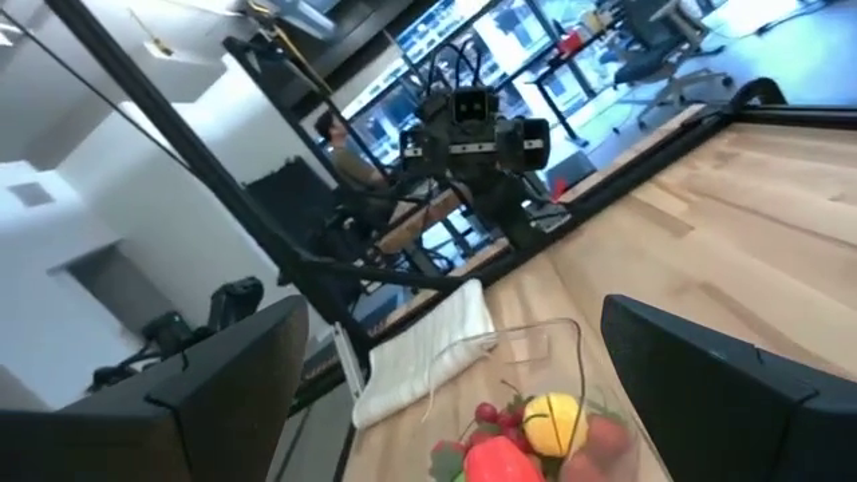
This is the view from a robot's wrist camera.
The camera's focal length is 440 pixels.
To center the gripper on the produce @ (552, 413), go left or right?
a. right
b. left
Answer: a. right
If I wanted my jaws lined up with the red fruit @ (608, 437), how far would I slide sideways?
a. right: 13 cm
b. left: 13 cm
Answer: a. right: 13 cm
State the up/down offset of the red fruit @ (608, 437) from the gripper's pointing line in the gripper frame.
a. up: 21 cm
b. down: 21 cm
Answer: b. down: 21 cm
Where does the produce @ (552, 413) lie vertically with respect to the gripper's line of approach, according to the wrist camera?
a. up: 19 cm
b. down: 19 cm
Answer: b. down: 19 cm
